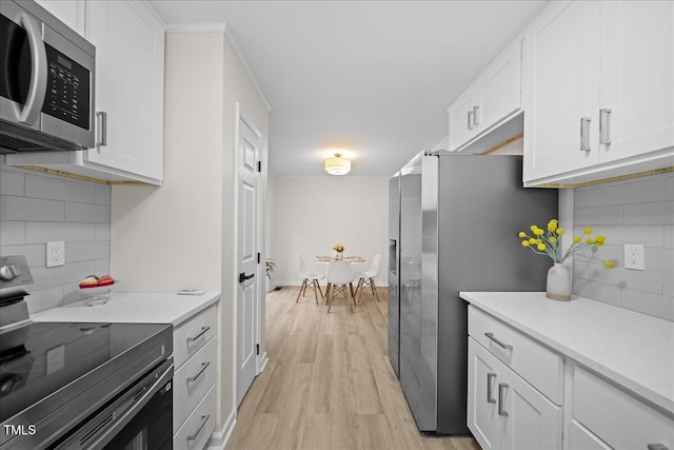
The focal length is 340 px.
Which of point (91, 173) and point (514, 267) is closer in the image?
point (91, 173)

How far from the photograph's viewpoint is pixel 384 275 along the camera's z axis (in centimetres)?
766

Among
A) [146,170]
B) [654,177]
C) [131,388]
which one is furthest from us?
[146,170]

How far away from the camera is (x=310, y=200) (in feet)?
24.9

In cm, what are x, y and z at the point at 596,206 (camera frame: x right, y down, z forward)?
(138, -10, 179)

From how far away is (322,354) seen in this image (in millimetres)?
3430

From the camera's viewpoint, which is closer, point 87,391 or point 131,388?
point 87,391

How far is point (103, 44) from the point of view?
1.43 m

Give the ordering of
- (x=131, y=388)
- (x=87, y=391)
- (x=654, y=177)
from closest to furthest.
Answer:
(x=87, y=391) < (x=131, y=388) < (x=654, y=177)

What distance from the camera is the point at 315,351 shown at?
352 centimetres

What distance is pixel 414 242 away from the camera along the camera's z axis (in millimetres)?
2348

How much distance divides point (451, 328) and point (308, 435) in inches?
43.6

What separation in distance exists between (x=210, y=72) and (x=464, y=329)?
7.07 ft

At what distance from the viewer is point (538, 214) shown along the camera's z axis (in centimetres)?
205

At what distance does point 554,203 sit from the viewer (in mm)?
2062

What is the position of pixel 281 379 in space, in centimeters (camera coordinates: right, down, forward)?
(-47, 131, 284)

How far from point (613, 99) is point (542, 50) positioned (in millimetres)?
619

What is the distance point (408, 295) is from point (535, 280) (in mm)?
845

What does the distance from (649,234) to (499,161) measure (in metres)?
0.81

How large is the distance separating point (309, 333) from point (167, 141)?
9.48 ft

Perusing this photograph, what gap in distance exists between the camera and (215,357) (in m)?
1.90

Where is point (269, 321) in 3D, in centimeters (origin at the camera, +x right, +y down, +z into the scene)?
(-93, 133, 462)
